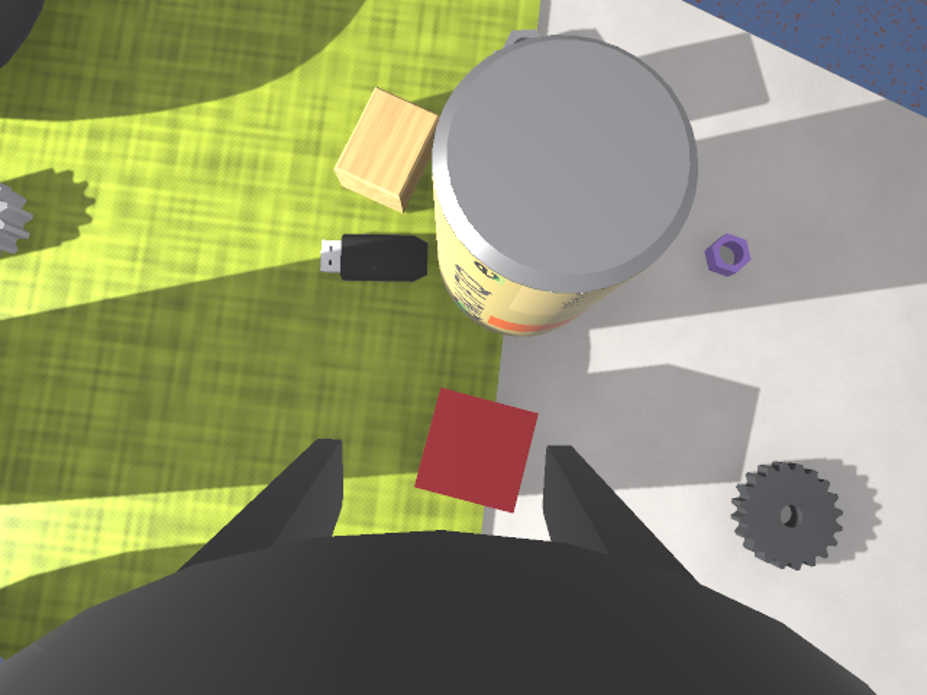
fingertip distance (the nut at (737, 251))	20.3 centimeters
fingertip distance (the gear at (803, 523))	20.0 centimeters
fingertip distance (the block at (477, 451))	9.2 centimeters
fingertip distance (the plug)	14.9 centimeters
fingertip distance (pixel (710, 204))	21.1 centimeters
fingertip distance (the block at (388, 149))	16.6 centimeters
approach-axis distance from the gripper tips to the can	4.1 centimeters
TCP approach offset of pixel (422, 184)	15.8 centimeters
